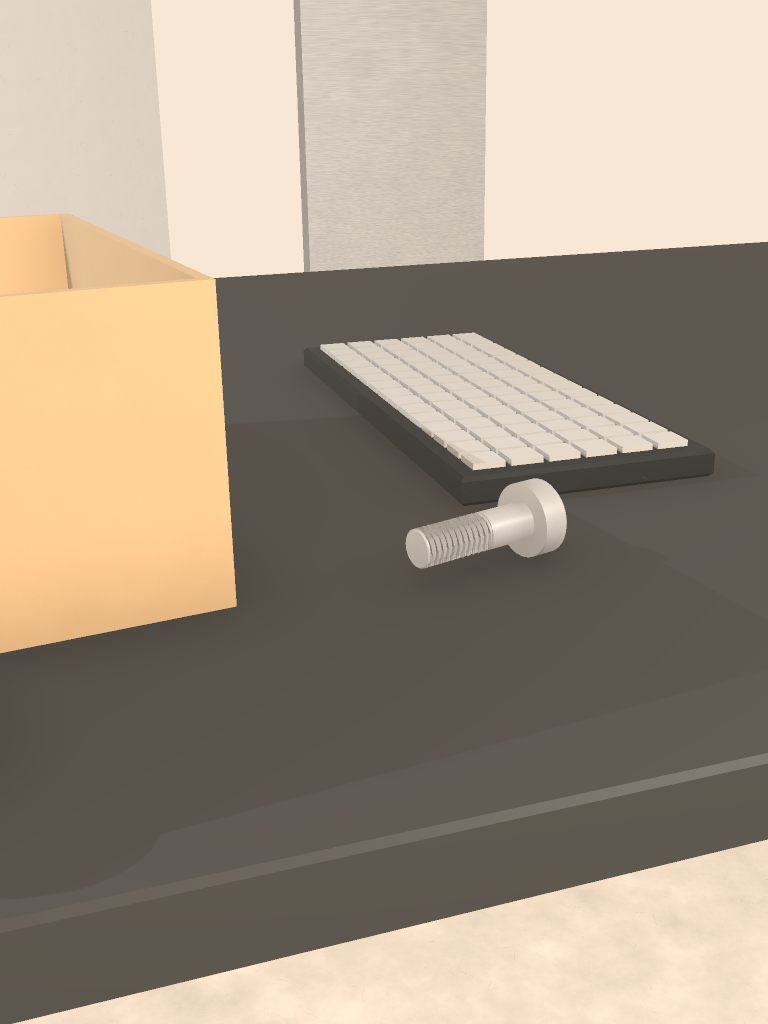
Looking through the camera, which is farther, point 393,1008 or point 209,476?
point 393,1008

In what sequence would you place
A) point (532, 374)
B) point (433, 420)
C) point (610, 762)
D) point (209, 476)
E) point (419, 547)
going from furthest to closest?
point (532, 374) > point (433, 420) > point (419, 547) > point (209, 476) > point (610, 762)

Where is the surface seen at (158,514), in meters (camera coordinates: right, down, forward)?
(-0.079, 0.001, 0.407)

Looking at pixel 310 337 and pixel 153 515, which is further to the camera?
pixel 310 337

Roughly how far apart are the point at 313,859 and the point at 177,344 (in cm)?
18.2

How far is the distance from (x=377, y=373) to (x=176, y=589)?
0.32m

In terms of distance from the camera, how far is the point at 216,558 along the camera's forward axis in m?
0.42

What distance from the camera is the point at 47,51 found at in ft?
15.28

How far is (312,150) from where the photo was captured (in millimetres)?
2051

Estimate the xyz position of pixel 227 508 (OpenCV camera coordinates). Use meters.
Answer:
(-0.056, -0.001, 0.418)

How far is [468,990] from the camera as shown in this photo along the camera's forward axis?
1189mm

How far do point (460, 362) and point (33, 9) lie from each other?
449.0 cm

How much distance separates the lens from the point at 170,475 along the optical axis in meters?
0.41

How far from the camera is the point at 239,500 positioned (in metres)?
0.54

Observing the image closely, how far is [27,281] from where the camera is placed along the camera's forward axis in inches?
24.00

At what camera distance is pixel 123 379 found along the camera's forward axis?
15.26 inches

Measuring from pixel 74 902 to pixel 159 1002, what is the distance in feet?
3.29
